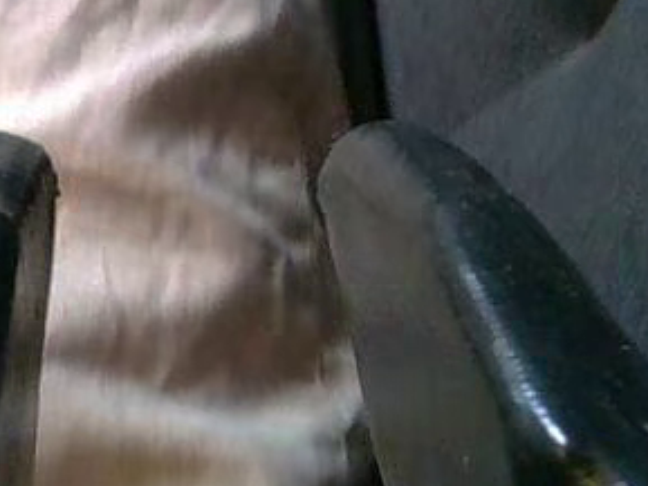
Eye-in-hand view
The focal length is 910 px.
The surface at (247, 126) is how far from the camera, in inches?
I'd say 9.0 inches.

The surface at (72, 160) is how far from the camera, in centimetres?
I'd say 20.4 centimetres.

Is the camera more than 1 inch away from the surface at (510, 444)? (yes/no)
yes

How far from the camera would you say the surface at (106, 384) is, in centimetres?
Close to 18.5 centimetres.

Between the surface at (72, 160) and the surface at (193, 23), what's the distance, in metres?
Best guess: 0.051 metres.

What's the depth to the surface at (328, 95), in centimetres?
25.6 centimetres from the camera.

